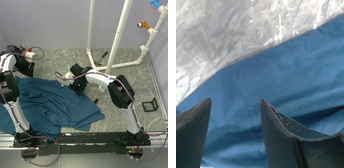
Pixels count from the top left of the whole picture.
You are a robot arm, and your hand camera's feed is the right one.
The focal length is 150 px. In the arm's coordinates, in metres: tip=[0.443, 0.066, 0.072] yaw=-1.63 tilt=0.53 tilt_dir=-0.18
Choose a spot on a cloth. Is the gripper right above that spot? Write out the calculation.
Cloth: pixel (310, 70)
Going straight down, the gripper lands at: (234, 83)
Error right in the picture: about 0.101 m
Error up in the picture: about 0.018 m
Picture right, in the arm's axes = (cos(yaw), sin(yaw)) = (cos(-1.63), sin(-1.63)) = (-0.059, -0.998)
Picture up, in the arm's axes = (-sin(yaw), cos(yaw)) = (0.998, -0.059)
Move = error right * picture right + error up * picture up = 0.101 * (-0.059, -0.998) + 0.018 * (0.998, -0.059) = (0.012, -0.102) m
New position = tip + move = (0.443, 0.066) + (0.012, -0.102) = (0.455, -0.036) m
Length of the move = sqrt(0.012^2 + (-0.102)^2) = 0.103 m
Lined up (within 0.02 m)? 0.103 >= 0.02, so no
